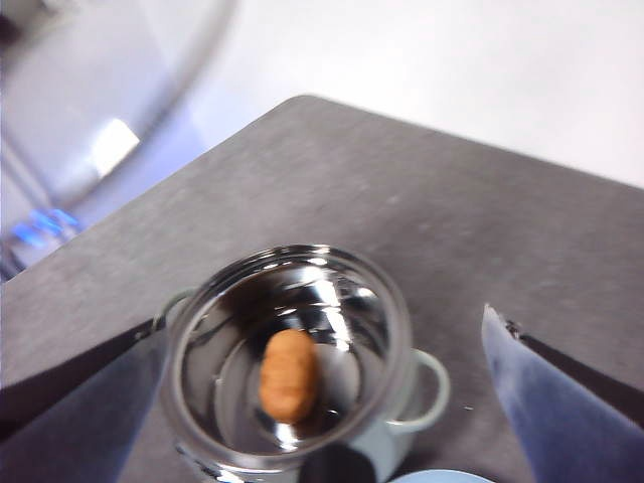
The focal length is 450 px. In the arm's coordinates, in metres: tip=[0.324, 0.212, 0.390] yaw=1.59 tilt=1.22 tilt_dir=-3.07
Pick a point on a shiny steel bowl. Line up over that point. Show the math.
Shiny steel bowl: pixel (242, 331)
Going straight down, the gripper lands: below the image
Offset right in the image ≈ -0.140 m
Offset up in the image ≈ 0.239 m
Image right, in the arm's axes = (cos(yaw), sin(yaw)) = (cos(1.59), sin(1.59)) = (-0.019, 1.000)
Image up, in the arm's axes = (-sin(yaw), cos(yaw)) = (-1.000, -0.019)
Move = offset right * image right + offset up * image up = -0.140 * (-0.019, 1.000) + 0.239 * (-1.000, -0.019) = (-0.236, -0.145) m
New position = tip + move = (0.324, 0.212) + (-0.236, -0.145) = (0.088, 0.067) m
Distance to move = sqrt((-0.236)^2 + (-0.145)^2) = 0.277 m
Lined up before moving (within 0.02 m)? 0.277 >= 0.02, so no
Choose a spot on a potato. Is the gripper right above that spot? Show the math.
Potato: pixel (288, 374)
Going straight down, the gripper lands: below the image
Offset right in the image ≈ -0.073 m
Offset up in the image ≈ 0.154 m
Image right, in the arm's axes = (cos(yaw), sin(yaw)) = (cos(1.59), sin(1.59)) = (-0.019, 1.000)
Image up, in the arm's axes = (-sin(yaw), cos(yaw)) = (-1.000, -0.019)
Move = offset right * image right + offset up * image up = -0.073 * (-0.019, 1.000) + 0.154 * (-1.000, -0.019) = (-0.153, -0.076) m
New position = tip + move = (0.324, 0.212) + (-0.153, -0.076) = (0.171, 0.136) m
Distance to move = sqrt((-0.153)^2 + (-0.076)^2) = 0.171 m
Lined up (within 0.02 m)? 0.171 >= 0.02, so no
